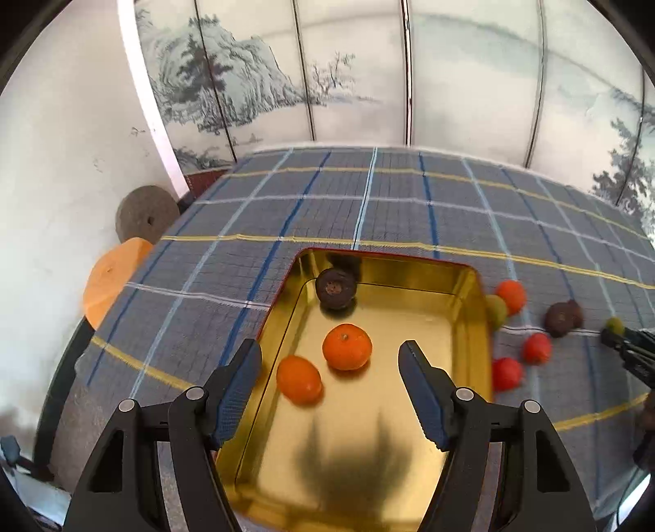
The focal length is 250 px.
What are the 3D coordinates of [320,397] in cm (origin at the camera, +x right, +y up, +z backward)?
(-0.6, -10.2, -19.7)

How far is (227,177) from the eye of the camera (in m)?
0.512

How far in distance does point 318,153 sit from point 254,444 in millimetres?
564

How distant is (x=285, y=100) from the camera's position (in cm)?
96.2

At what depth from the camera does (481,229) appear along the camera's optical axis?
1.026ft

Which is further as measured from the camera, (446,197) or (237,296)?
(446,197)

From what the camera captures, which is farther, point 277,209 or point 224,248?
point 277,209

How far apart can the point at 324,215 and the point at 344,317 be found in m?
0.174

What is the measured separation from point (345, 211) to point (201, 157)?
140.3 cm

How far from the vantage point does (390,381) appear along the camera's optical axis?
0.199m

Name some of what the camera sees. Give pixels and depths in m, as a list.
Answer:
- painted landscape screen (328, 74): 0.791 m
- gold tin (475, 287): 0.202 m
- dark wrinkled fruit (336, 289): 0.241 m

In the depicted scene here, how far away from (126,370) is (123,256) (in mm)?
653

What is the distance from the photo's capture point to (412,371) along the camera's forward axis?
0.307 feet

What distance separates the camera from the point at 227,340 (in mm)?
241

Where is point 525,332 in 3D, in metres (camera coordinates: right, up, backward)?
(0.210, -0.059, -0.203)

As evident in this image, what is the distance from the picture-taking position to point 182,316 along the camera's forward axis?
0.878 ft

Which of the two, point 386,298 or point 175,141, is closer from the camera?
point 386,298

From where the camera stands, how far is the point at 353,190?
1.329 feet
